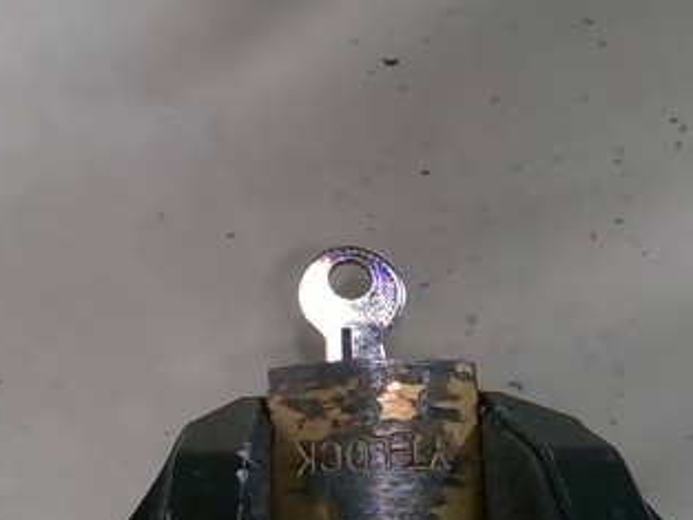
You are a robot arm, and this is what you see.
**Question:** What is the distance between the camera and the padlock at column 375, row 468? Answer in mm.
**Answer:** 89 mm

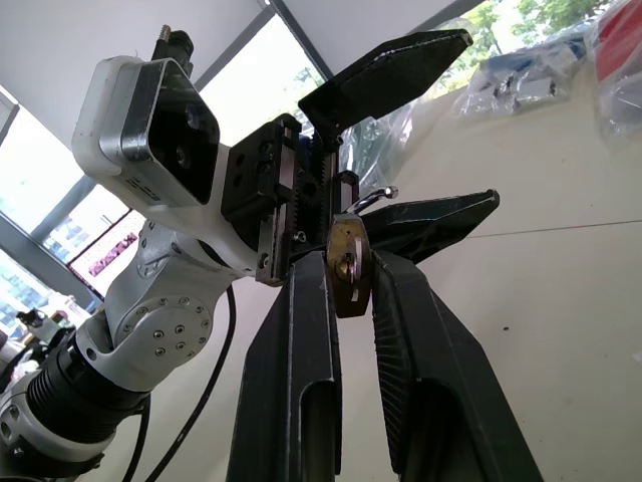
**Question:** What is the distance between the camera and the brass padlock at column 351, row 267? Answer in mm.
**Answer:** 96 mm

